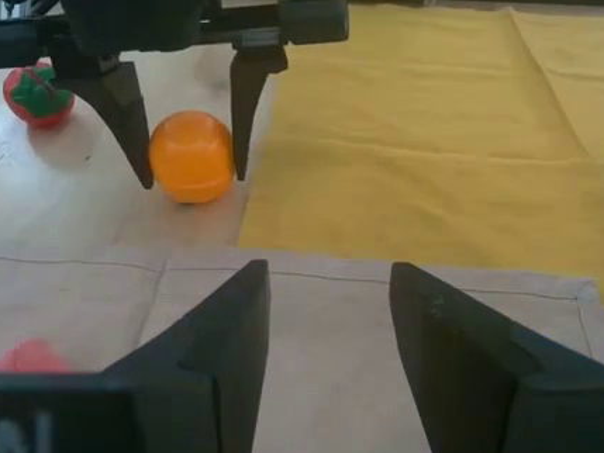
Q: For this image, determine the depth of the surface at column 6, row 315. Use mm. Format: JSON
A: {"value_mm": 230}
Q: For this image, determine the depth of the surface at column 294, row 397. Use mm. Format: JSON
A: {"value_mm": 206}
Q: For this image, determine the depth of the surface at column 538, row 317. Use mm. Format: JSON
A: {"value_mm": 231}
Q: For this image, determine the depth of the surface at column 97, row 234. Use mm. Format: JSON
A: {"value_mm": 262}
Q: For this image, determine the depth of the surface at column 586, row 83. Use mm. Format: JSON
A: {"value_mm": 375}
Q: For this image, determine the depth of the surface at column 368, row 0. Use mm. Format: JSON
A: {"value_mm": 475}
